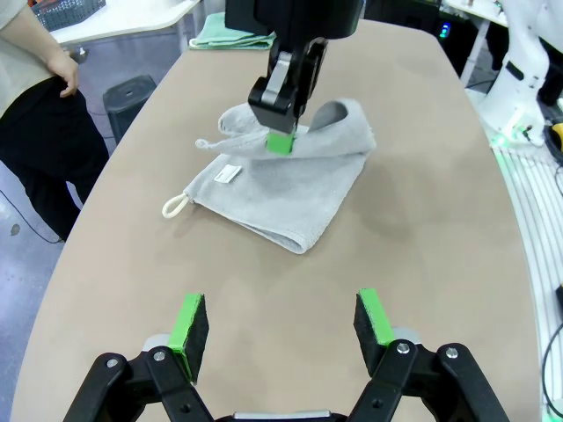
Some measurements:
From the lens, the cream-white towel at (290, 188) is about 393 mm away.
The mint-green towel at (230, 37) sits 603 mm from the camera.
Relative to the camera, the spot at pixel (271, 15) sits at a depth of 175 mm.
